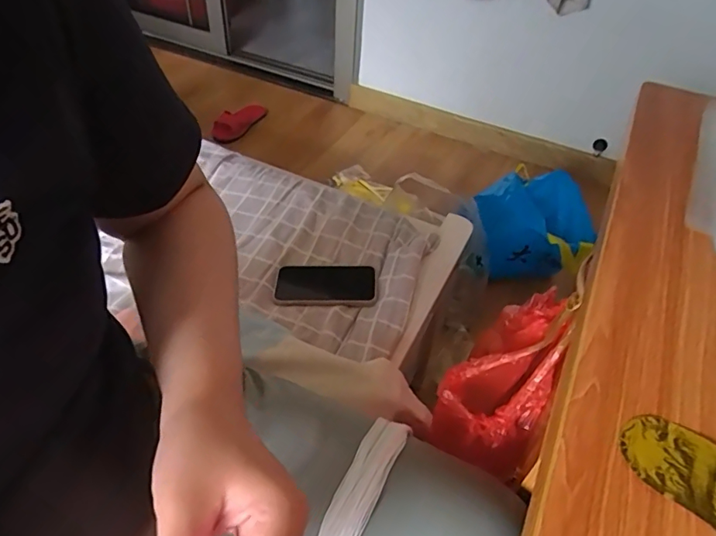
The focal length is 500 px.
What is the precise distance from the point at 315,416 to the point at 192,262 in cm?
17.3

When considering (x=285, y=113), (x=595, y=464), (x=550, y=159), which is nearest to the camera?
(x=595, y=464)

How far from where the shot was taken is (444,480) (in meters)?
0.40

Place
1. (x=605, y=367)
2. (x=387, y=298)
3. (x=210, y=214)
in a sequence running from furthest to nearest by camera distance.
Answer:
(x=387, y=298) → (x=210, y=214) → (x=605, y=367)

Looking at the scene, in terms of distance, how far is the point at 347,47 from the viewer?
1.83 m

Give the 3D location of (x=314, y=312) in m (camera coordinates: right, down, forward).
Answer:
(-0.061, 0.062, 0.693)

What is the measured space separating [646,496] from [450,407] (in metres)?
0.28

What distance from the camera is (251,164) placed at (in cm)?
93.7

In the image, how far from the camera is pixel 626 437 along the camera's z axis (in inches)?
8.57

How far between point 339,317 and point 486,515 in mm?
346

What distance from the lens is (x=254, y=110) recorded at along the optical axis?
6.595 feet

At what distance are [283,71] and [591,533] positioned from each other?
2.13 metres

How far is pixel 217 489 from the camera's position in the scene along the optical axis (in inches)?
9.02

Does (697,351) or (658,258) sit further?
(658,258)

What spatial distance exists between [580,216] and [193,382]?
1108 mm

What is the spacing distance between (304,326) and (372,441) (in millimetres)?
279

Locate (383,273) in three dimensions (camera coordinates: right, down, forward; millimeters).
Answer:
(38, 7, 730)

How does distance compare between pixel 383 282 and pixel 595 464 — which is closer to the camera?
pixel 595 464

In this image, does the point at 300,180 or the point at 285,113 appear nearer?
the point at 300,180

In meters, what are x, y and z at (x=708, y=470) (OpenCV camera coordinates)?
(0.146, 0.084, 0.208)

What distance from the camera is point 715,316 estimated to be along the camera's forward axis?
0.28 metres

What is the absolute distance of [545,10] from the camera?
53.72 inches

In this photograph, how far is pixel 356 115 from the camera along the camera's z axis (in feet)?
6.36
